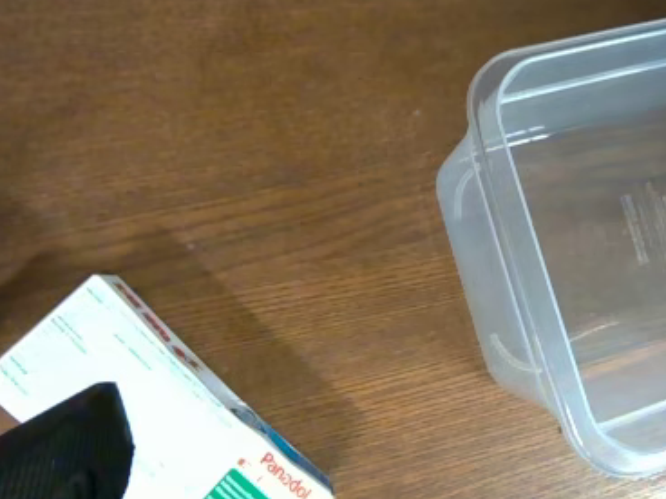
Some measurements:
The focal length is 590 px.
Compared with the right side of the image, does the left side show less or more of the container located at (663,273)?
Less
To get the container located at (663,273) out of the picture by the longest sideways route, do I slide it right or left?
Left
